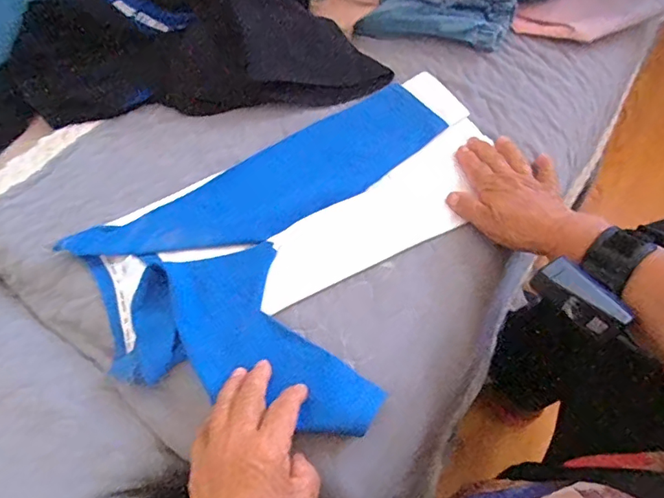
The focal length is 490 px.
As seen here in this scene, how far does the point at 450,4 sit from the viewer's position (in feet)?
2.032

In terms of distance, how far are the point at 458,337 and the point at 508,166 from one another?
0.187 meters

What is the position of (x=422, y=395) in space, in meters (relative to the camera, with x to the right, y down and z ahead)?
(0.077, 0.124, 0.416)

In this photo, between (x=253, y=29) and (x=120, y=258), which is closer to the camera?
(x=120, y=258)

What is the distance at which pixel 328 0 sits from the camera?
25.37 inches

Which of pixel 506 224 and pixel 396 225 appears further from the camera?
pixel 396 225

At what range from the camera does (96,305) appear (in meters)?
0.470

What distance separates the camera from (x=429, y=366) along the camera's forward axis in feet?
1.385

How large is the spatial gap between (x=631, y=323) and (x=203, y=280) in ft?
1.139

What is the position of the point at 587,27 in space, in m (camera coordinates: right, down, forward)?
(0.320, -0.278, 0.618)

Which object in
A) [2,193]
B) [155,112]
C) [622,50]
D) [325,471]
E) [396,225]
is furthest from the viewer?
[622,50]

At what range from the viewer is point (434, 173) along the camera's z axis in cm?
51.8

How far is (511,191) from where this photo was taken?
459 mm

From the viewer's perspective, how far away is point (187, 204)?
516 mm

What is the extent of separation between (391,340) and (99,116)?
45.2 cm

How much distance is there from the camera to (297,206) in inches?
19.65

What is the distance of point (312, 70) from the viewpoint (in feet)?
1.926

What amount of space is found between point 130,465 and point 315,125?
0.390 meters

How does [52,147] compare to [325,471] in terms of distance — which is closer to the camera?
[325,471]

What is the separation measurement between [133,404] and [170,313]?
0.085 metres

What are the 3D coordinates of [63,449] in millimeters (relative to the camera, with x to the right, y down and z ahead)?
(-222, 166, 402)

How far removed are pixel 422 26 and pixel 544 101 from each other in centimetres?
18.3

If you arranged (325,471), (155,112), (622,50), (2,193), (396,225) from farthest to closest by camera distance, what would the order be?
(622,50), (155,112), (2,193), (396,225), (325,471)
